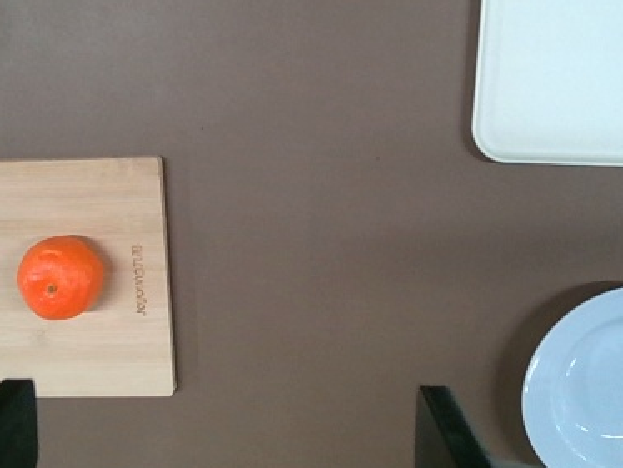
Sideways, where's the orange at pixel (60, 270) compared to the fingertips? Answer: Left: 6.8 inches
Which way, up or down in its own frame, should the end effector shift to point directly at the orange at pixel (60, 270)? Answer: Down
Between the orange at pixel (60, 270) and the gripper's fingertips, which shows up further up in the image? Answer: The orange at pixel (60, 270)
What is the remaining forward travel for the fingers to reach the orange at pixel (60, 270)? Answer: 15.7 inches
